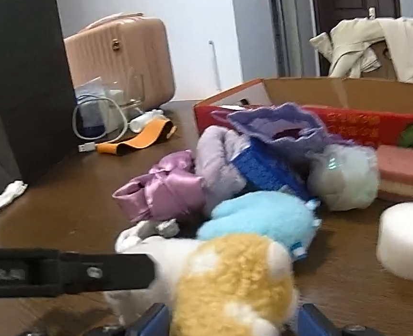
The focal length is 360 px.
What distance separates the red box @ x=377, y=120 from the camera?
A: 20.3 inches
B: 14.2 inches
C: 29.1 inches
B: 14.2 inches
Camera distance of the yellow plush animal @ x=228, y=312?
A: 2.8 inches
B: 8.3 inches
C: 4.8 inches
C: 4.8 inches
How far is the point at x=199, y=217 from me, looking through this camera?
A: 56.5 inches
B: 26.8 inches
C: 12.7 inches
C: 12.7 inches
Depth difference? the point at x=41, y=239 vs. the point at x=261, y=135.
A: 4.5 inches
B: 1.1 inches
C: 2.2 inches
C: 2.2 inches
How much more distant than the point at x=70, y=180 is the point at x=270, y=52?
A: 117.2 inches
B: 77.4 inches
A: 117.2 inches
